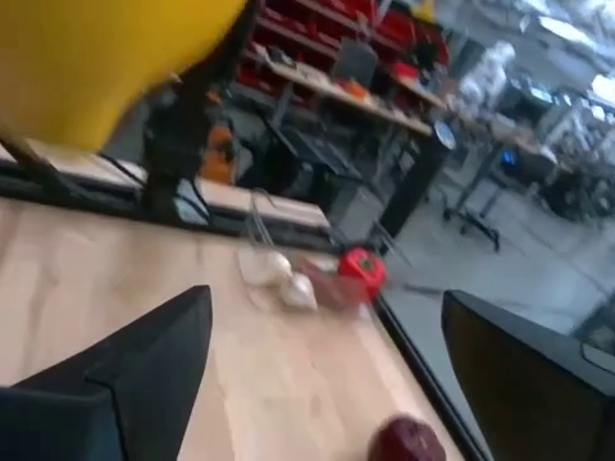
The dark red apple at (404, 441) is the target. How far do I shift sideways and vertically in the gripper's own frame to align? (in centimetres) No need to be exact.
10 cm right, then 27 cm down
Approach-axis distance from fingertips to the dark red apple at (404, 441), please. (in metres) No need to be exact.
0.21 m
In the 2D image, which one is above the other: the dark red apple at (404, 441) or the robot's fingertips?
the robot's fingertips
